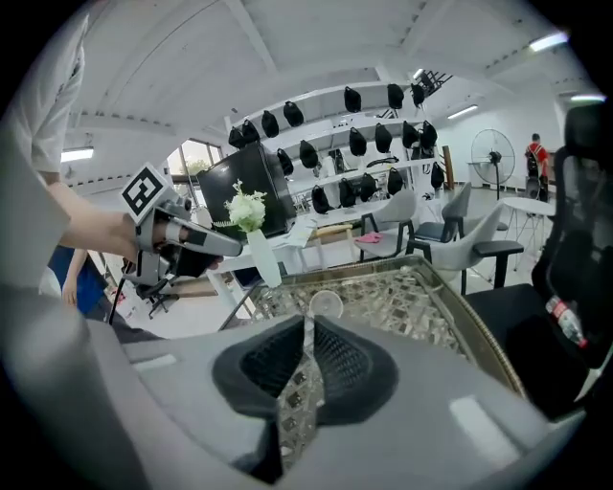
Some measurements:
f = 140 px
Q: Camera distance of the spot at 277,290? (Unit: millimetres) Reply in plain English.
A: The spot at 277,290 lies at roughly 493 mm from the camera.
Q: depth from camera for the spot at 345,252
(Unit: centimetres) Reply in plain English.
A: The camera is separated from the spot at 345,252 by 177.1 cm.
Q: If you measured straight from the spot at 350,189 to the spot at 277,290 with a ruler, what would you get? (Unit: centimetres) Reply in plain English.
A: The spot at 350,189 and the spot at 277,290 are 107.9 cm apart.
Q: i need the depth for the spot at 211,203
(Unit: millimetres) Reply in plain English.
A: Relative to the camera, the spot at 211,203 sits at a depth of 704 mm.
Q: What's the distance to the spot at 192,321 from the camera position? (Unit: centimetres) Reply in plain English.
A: The camera is separated from the spot at 192,321 by 143.5 cm.
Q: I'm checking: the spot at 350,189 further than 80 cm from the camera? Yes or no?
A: yes
